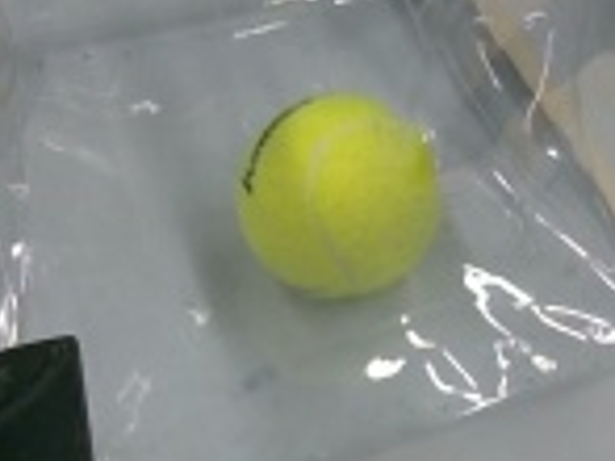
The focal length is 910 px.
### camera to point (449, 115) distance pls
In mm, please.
roughly 383 mm

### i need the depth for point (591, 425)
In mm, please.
roughly 298 mm

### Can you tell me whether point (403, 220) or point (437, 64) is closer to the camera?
point (403, 220)

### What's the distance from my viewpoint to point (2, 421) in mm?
roughly 77 mm

